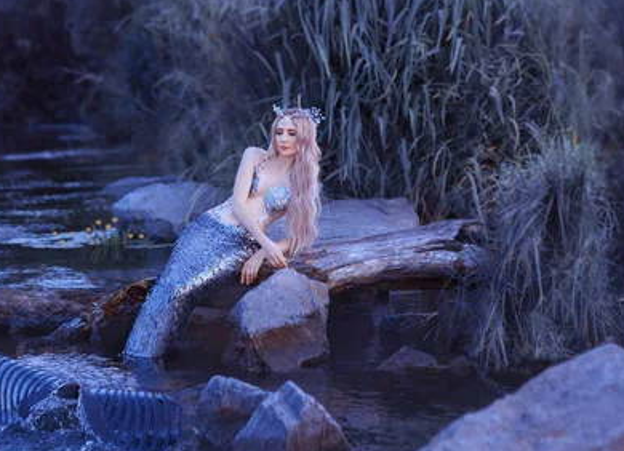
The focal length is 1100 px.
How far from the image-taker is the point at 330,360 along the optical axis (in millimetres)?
6132

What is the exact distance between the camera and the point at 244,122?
29.8ft

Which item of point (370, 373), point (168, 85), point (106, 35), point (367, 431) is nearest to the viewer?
point (367, 431)

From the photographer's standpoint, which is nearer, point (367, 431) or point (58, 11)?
point (367, 431)

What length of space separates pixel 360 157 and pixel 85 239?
2943 mm

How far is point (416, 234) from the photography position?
6626 millimetres

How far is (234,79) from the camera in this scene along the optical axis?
9.23 meters

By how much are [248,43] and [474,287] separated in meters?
3.46

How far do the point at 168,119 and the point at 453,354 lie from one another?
7826 mm

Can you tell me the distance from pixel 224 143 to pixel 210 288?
296cm

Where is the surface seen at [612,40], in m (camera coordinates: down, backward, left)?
(-1.85, -11.02, -3.00)

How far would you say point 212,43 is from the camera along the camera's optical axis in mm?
10858

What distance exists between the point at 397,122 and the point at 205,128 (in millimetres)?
2349

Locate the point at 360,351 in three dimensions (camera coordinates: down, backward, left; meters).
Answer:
(0.72, -6.33, -0.28)

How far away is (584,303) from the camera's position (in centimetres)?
600

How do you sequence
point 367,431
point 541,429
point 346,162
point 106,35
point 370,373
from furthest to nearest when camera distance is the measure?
point 106,35 → point 346,162 → point 370,373 → point 367,431 → point 541,429

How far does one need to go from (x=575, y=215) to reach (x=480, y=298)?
0.69 meters

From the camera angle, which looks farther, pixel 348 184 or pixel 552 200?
pixel 348 184

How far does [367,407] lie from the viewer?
5269 mm

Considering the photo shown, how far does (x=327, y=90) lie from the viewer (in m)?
8.34

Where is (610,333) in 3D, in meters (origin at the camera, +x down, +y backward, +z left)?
(0.58, -6.01, -1.61)

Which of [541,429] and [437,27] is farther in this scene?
[437,27]

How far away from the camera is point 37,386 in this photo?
16.4ft
